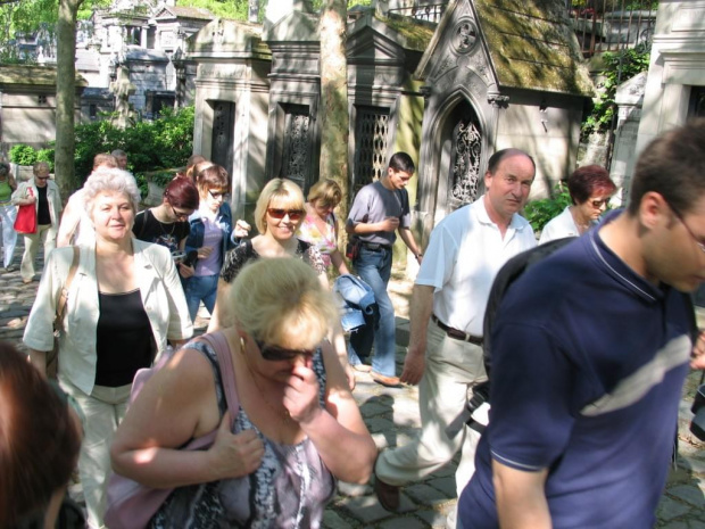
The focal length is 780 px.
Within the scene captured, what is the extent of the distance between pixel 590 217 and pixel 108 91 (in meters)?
41.2

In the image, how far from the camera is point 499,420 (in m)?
2.00

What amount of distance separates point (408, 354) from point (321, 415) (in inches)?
74.2

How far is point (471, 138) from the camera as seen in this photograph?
421 inches

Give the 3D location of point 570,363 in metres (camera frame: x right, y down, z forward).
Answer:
(0.53, 0.24, 1.92)

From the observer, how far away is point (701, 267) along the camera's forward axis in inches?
72.1

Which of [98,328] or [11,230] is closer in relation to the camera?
[98,328]

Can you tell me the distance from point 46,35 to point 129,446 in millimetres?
75666

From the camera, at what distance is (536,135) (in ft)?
33.9

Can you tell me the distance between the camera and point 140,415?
88.8 inches

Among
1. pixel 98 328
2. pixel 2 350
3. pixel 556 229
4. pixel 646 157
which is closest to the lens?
pixel 2 350

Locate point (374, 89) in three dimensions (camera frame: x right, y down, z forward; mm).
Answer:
(344, -2715, 12117)

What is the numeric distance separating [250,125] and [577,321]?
45.5 feet

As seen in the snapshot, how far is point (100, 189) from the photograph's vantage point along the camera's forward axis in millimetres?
4051

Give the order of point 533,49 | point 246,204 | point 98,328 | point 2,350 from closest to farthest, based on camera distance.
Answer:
point 2,350 < point 98,328 < point 533,49 < point 246,204

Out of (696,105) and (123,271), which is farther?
(696,105)

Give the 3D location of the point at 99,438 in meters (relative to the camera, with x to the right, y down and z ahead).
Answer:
(-1.27, 0.87, 3.92)

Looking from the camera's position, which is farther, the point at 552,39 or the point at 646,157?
the point at 552,39

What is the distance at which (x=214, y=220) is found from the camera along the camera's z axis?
6434mm

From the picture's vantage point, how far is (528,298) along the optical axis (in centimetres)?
198

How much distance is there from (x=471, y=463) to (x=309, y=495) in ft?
5.53

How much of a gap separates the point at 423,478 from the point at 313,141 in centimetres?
973

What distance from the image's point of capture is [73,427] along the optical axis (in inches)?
62.4
